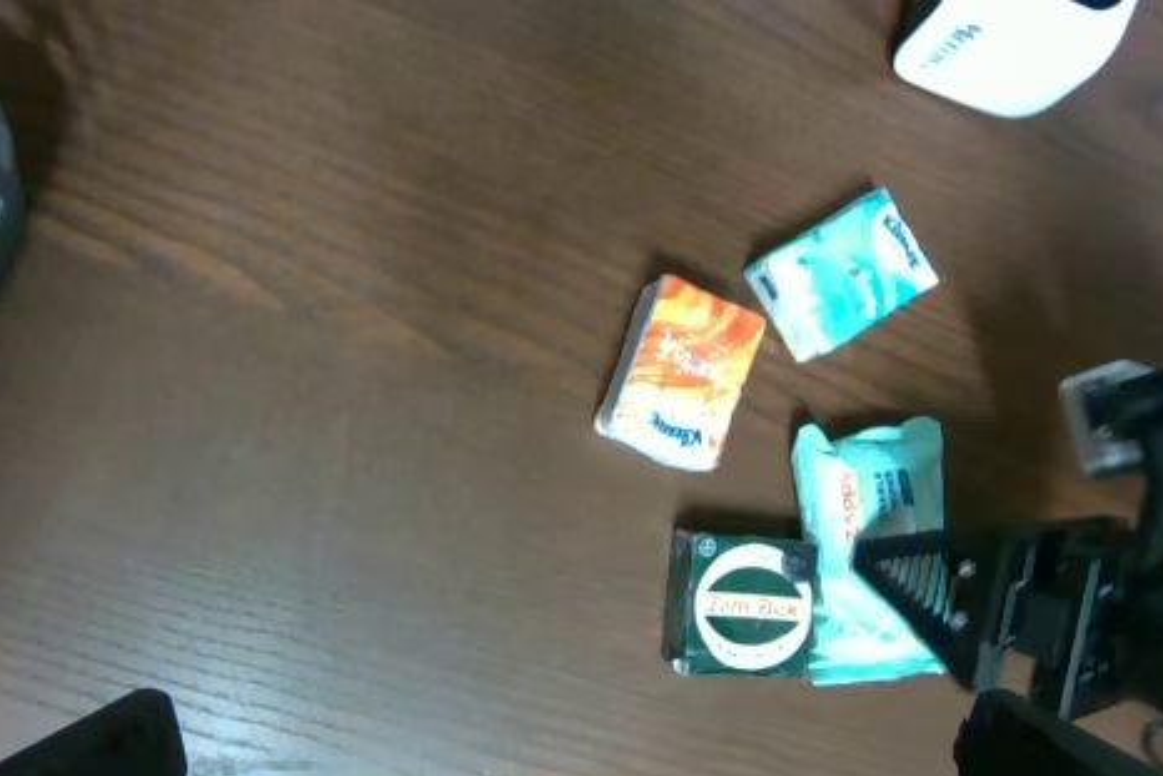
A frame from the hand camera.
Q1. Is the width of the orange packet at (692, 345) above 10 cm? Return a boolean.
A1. false

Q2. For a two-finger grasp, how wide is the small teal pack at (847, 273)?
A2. 0.05 m, roughly.

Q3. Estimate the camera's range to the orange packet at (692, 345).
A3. Roughly 0.35 m.

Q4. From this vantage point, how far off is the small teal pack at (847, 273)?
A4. Looks like 0.37 m.

